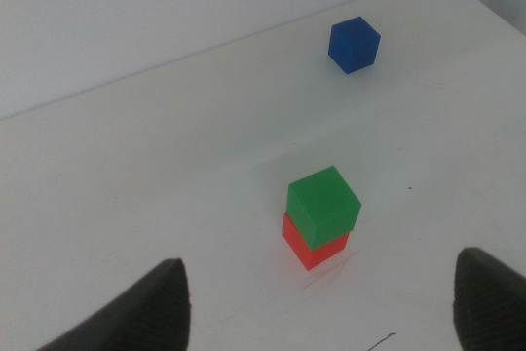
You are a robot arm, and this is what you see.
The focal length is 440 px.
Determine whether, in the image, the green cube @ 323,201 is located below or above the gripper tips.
above
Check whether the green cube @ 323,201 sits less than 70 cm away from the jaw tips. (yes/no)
yes
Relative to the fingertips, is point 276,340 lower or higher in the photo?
lower
